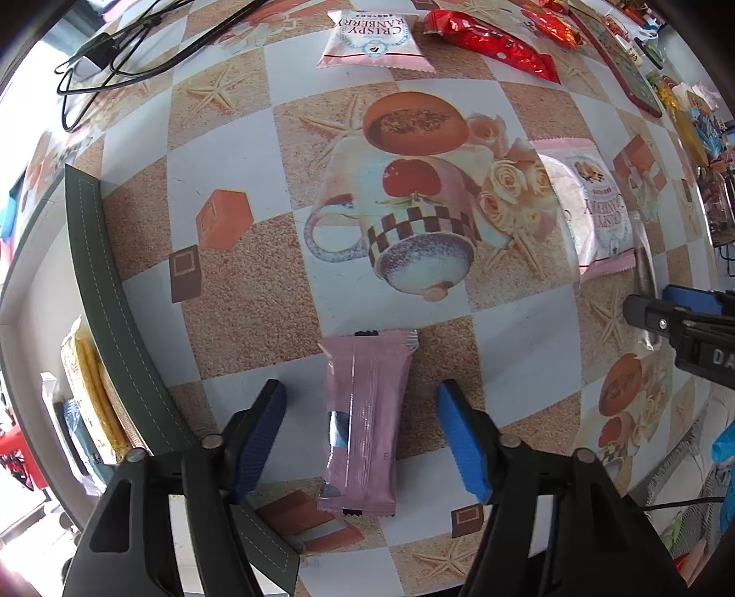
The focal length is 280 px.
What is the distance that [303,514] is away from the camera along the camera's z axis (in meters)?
0.126

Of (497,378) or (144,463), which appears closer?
(144,463)

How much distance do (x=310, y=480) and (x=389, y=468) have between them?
4.5 cm

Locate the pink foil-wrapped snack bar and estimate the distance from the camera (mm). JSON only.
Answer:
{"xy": [368, 418], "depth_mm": 109}

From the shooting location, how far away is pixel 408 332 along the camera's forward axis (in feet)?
0.368

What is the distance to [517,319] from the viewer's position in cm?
11.7

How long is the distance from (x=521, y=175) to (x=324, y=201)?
0.099 metres

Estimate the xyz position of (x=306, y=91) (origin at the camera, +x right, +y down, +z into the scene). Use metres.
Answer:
(-0.028, -0.112, 0.108)

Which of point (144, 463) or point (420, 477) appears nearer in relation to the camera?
point (144, 463)

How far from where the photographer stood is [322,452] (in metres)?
0.122

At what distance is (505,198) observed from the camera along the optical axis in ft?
0.373

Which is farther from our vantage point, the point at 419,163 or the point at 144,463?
the point at 419,163

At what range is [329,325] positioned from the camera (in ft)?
0.386

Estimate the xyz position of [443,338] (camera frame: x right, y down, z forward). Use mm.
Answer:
(35, 11, 118)

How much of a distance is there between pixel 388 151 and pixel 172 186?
0.362 ft

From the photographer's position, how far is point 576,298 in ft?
0.381

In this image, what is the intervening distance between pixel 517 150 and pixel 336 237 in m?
0.105

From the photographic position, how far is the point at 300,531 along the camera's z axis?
0.127 m
